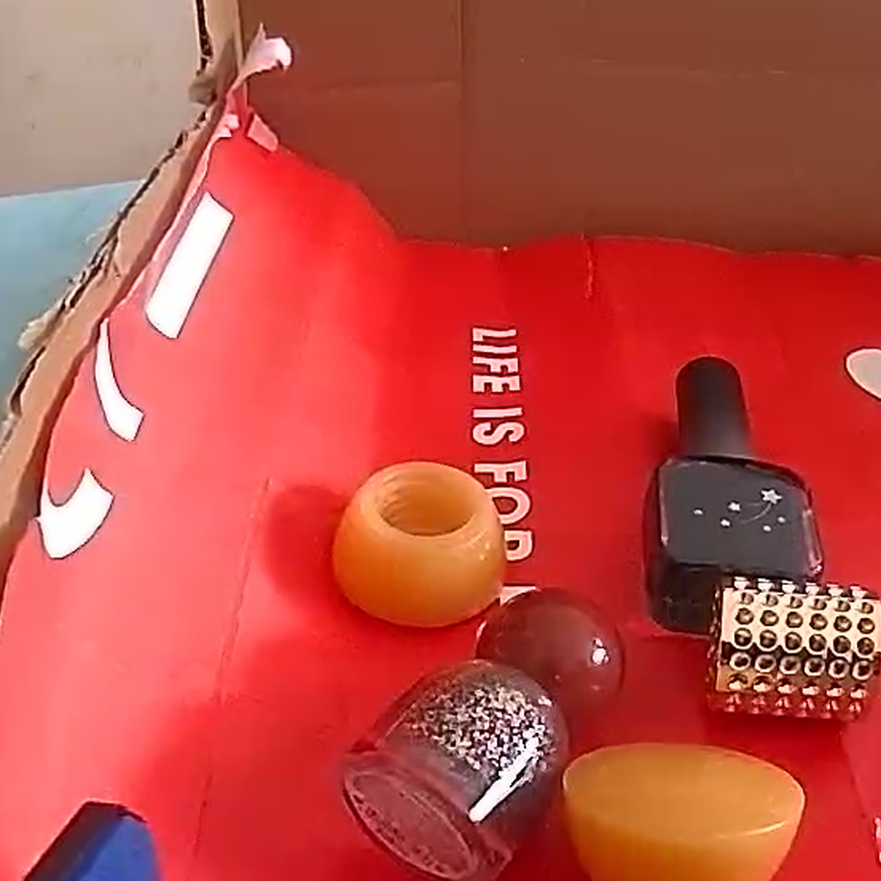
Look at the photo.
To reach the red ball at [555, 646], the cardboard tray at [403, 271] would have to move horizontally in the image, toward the right.
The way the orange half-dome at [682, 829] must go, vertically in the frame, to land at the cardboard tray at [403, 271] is up.
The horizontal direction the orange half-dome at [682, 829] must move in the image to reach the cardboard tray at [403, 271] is left.
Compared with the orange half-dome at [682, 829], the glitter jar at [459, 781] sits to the left in the photo.
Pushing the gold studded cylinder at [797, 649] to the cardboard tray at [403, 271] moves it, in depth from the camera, farther
